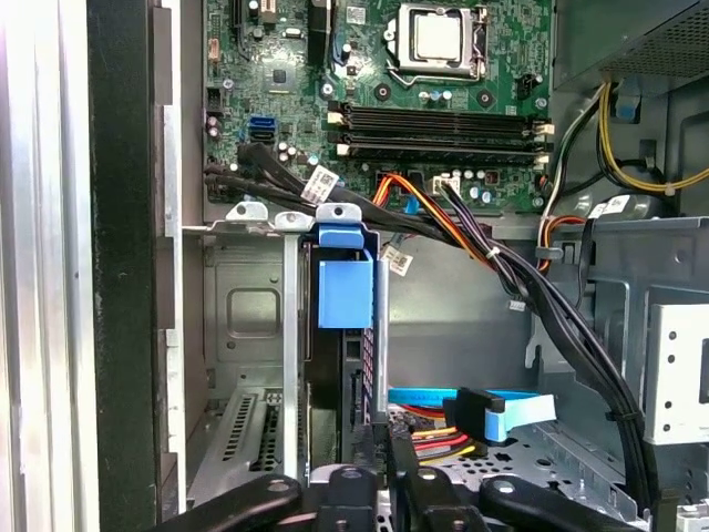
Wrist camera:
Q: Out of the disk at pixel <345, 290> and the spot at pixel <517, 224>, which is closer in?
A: The disk at pixel <345, 290>
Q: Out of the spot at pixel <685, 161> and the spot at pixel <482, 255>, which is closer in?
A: The spot at pixel <482, 255>
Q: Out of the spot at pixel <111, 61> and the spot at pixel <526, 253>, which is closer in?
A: The spot at pixel <111, 61>
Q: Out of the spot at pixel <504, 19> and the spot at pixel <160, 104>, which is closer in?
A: The spot at pixel <160, 104>
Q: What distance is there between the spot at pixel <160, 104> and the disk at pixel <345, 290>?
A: ~9.1cm
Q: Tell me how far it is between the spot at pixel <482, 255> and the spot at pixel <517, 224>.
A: ~8.9cm
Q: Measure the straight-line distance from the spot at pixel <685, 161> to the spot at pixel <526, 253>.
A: ~14.0cm
